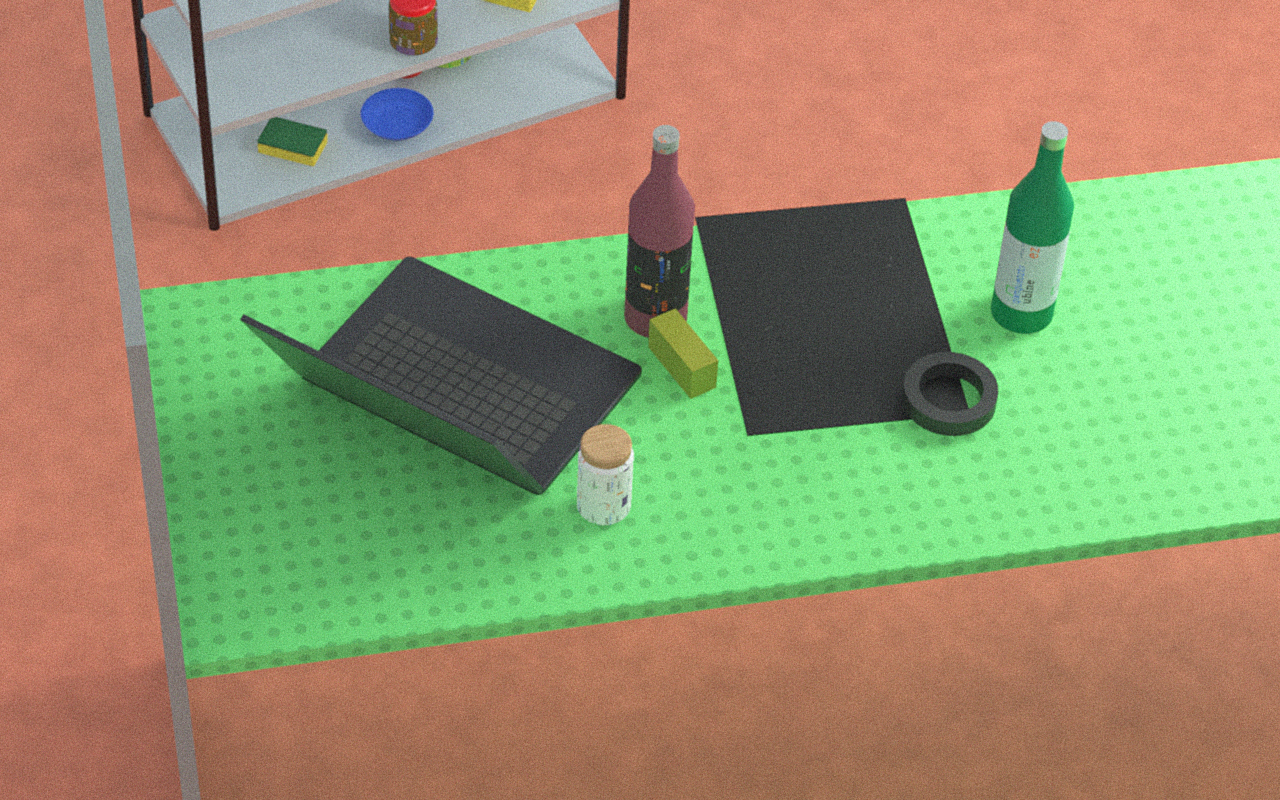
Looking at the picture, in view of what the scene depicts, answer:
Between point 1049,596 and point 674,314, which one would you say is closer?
point 674,314

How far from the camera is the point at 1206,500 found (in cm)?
371.2

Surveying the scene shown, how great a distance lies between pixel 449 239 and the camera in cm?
498.6

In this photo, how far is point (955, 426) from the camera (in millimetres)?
3747

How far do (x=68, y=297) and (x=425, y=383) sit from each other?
1273 mm

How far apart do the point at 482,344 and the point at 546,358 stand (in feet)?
0.257

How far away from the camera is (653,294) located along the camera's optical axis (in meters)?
3.790

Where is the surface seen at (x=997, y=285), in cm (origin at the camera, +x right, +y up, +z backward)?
(42.6, 13.6, -385.1)

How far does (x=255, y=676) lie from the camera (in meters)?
4.426

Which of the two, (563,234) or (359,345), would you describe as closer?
(359,345)

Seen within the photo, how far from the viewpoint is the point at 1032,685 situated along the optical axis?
446.3cm

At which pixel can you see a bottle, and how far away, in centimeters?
(659, 238), 371.8 centimeters

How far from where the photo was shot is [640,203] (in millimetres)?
3707

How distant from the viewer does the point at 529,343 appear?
3.819 m

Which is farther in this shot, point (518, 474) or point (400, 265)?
point (400, 265)

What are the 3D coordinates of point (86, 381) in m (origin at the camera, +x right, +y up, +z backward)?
(-0.816, 0.027, -4.768)

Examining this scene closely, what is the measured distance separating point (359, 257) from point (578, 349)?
1.204 m

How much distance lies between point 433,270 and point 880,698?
0.977m
